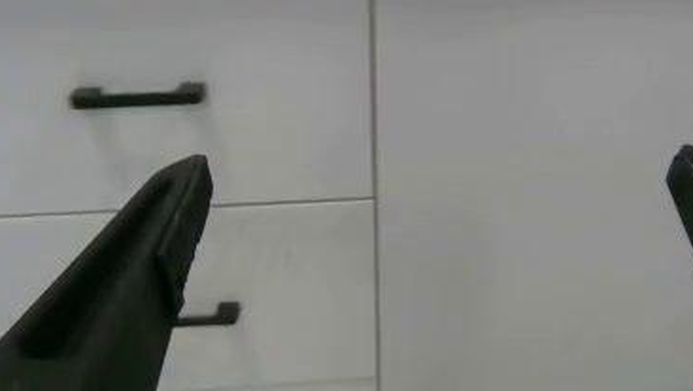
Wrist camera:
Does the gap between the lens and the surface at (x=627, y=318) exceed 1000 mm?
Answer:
no
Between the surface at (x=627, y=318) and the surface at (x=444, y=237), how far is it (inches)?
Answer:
about 9.3 in
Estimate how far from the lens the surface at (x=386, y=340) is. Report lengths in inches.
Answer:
about 25.4 in
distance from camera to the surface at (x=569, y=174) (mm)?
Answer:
about 567 mm
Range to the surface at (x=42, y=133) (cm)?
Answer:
about 54.5 cm
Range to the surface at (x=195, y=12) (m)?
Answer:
about 0.500 m
